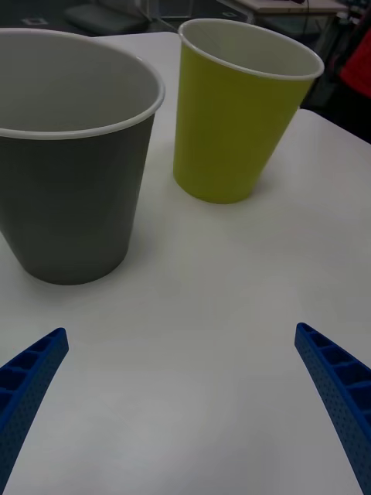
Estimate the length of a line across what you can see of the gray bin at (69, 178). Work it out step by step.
True size ≈ 28.7 cm
Edges: (82, 36), (82, 283)
Size in pixels = 283 − 36 = 247 px
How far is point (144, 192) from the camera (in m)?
0.530
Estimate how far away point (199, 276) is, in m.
0.438
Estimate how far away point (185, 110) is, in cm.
44.6
